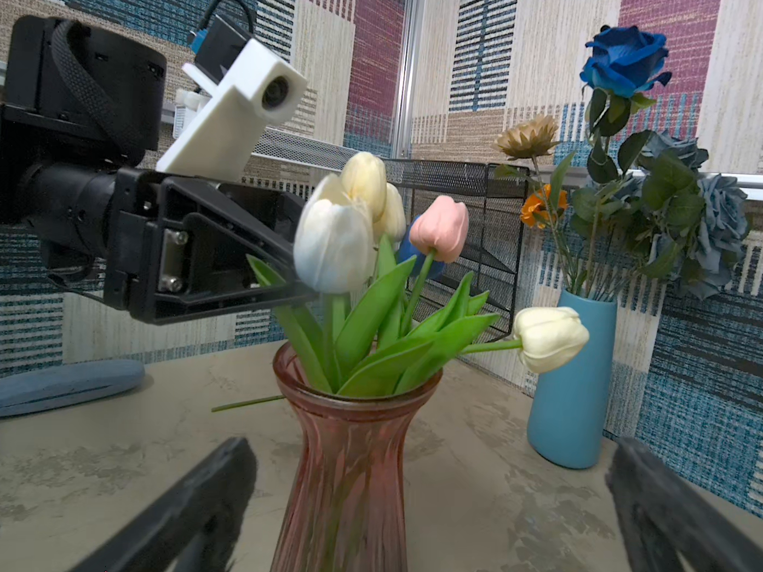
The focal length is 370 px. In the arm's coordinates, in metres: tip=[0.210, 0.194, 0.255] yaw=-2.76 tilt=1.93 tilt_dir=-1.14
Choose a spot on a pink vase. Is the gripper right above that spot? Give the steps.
Pink vase: pixel (340, 543)
Spot straight below the gripper: below the picture
Offset right in the picture ≈ -0.033 m
Offset up in the picture ≈ 0.100 m
Picture right, in the arm's axes = (cos(yaw), sin(yaw)) = (cos(-2.76), sin(-2.76)) = (-0.928, -0.372)
Picture up, in the arm's axes = (-sin(yaw), cos(yaw)) = (0.372, -0.928)
Move = offset right × picture right + offset up × picture up = -0.033 × (-0.928, -0.372) + 0.100 × (0.372, -0.928) = (0.068, -0.081) m
Goal = tip + move = (0.210, 0.194) + (0.068, -0.081) = (0.278, 0.113) m
Length of the move = √(0.068² + (-0.081)²) = 0.106 m
Lined up (within 0.02 m)? 0.106 ≥ 0.02, so no
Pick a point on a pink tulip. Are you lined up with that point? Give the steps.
Pink tulip: pixel (449, 233)
Spot straight below the gripper: below the picture
Offset right in the picture ≈ 0.009 m
Offset up in the picture ≈ 0.164 m
Picture right, in the arm's axes = (cos(yaw), sin(yaw)) = (cos(-2.76), sin(-2.76)) = (-0.928, -0.372)
Picture up, in the arm's axes = (-sin(yaw), cos(yaw)) = (0.372, -0.928)
Move = offset right × picture right + offset up × picture up = 0.009 × (-0.928, -0.372) + 0.164 × (0.372, -0.928) = (0.053, -0.156) m
Goal = tip + move = (0.210, 0.194) + (0.053, -0.156) = (0.263, 0.038) m
Length of the move = √(0.053² + (-0.156)²) = 0.165 m
Lined up (within 0.02 m)? 0.165 ≥ 0.02, so no
